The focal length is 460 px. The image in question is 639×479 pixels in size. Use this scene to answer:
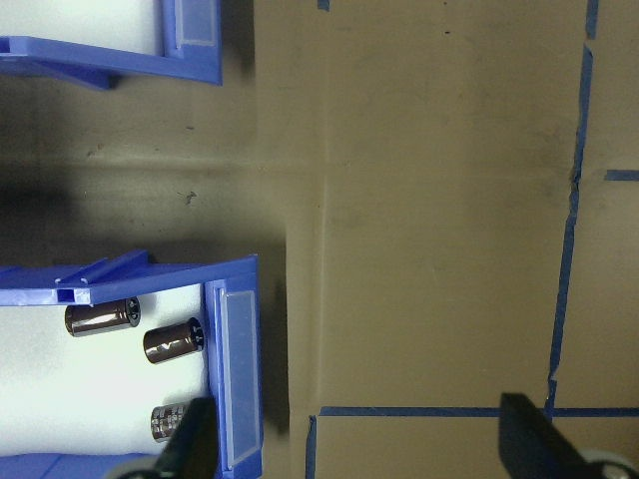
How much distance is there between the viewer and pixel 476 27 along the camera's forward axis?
1.325 ft

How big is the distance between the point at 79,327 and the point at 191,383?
108 millimetres

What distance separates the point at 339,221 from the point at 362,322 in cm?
10.1

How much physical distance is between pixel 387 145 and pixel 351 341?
18.9 cm

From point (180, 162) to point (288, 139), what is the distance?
99mm

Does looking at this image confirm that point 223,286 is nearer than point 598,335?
Yes

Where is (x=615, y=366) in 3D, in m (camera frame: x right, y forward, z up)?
(0.291, 0.458, -0.128)

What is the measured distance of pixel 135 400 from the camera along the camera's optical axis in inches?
16.62

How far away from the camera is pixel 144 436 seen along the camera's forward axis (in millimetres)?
426

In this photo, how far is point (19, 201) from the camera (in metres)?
0.414

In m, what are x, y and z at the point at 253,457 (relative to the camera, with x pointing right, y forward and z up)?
(-0.059, 0.385, -0.183)

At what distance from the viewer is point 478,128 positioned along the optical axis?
1.370 ft

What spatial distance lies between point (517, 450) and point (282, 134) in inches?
13.13

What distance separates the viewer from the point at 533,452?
121mm

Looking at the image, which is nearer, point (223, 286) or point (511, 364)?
point (223, 286)

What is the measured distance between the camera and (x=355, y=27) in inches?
15.77

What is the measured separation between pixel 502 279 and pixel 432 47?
224mm

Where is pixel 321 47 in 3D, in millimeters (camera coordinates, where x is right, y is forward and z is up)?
(-1, 402, 167)

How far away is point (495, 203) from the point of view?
16.88 inches

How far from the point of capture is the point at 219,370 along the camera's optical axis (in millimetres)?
368
